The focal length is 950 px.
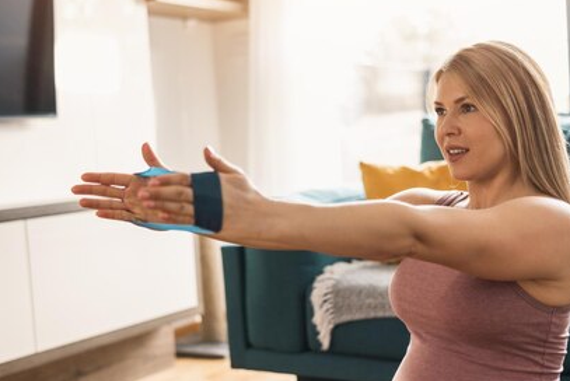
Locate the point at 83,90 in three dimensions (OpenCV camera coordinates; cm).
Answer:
(-73, -36, 348)

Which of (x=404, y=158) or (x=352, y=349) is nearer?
(x=352, y=349)

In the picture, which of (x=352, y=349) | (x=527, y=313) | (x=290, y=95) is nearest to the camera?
(x=527, y=313)

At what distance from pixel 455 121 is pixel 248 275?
1693 millimetres

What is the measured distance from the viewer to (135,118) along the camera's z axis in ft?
12.1

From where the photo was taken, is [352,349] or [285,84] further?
[285,84]

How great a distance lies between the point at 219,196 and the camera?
1.06 meters

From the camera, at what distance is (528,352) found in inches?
52.5

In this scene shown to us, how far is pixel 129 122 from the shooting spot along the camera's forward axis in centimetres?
367

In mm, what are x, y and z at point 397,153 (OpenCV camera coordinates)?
(511, -169, 4323)

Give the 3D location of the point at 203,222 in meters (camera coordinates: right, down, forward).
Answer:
(-0.09, 0.03, 1.05)

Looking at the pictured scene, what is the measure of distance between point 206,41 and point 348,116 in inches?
30.5

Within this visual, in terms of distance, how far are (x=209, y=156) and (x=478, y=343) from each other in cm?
51

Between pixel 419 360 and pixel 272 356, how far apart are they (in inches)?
62.9

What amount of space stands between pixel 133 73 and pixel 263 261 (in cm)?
112

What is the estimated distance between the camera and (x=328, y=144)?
13.8 ft

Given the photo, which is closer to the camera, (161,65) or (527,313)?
(527,313)

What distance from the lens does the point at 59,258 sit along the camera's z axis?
10.5ft

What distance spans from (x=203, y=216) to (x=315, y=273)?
1.90 m

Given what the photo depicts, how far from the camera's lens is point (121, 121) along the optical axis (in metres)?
3.63

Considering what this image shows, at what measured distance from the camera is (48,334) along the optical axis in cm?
314

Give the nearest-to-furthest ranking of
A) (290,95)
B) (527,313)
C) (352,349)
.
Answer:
(527,313) → (352,349) → (290,95)

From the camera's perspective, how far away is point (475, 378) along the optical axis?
4.40 feet
